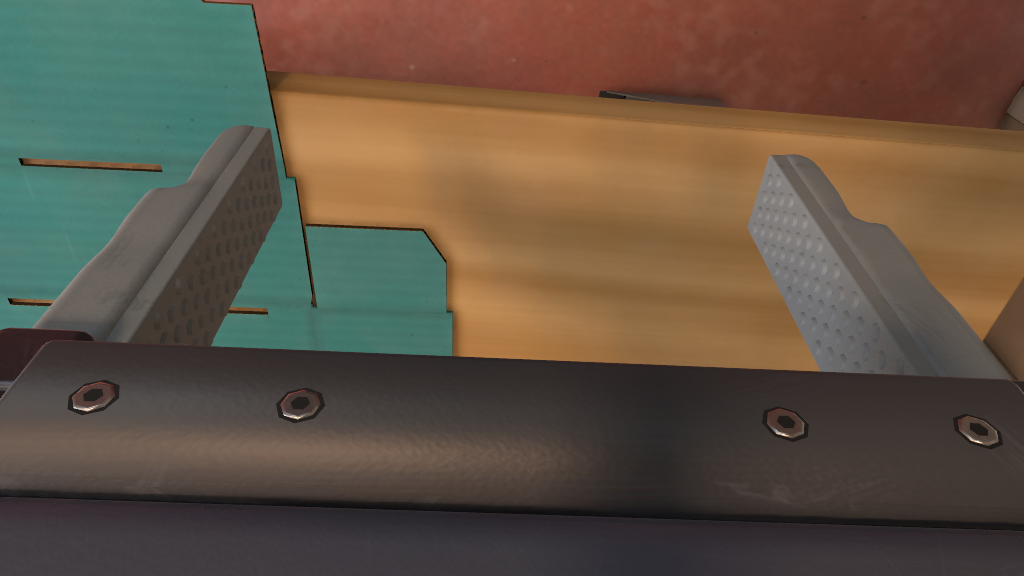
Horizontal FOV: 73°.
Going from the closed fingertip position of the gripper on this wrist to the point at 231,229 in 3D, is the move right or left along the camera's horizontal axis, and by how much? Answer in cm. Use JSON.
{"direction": "left", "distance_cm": 5.5}

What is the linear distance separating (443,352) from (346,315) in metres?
0.06

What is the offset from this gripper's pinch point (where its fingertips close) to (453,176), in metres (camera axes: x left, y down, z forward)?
(0.031, -0.030, 0.186)

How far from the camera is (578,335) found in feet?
1.35

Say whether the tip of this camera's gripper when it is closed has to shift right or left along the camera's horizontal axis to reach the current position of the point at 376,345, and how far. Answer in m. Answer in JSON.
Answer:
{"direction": "left", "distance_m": 0.082}

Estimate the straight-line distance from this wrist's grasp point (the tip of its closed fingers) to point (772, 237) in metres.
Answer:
0.06

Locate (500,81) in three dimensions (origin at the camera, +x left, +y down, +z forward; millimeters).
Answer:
(20, -354, 1199)

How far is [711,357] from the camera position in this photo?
0.42 metres

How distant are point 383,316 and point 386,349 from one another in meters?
0.03

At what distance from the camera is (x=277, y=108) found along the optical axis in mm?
326

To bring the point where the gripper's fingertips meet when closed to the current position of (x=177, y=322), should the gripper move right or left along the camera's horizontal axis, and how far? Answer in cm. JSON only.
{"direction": "left", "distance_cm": 5.5}

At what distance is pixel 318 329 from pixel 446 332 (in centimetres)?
7.4

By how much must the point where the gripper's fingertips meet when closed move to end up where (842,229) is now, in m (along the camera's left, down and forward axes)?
(-0.060, 0.014, -0.031)

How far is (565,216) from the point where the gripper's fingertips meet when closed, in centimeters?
20.2

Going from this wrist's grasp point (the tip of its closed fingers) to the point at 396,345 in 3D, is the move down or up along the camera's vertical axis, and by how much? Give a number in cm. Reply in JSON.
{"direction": "down", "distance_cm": 5.9}

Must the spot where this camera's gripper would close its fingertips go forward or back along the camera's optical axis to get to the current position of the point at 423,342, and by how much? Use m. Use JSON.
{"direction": "forward", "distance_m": 0.248}

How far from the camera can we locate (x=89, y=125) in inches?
12.91

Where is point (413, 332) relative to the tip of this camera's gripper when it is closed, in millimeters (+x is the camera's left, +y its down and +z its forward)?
(59, 51, 243)

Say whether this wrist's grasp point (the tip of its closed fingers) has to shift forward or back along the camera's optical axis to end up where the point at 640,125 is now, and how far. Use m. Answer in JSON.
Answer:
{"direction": "forward", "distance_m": 0.170}

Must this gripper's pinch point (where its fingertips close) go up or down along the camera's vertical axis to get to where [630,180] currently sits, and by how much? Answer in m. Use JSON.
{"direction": "up", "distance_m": 0.029}
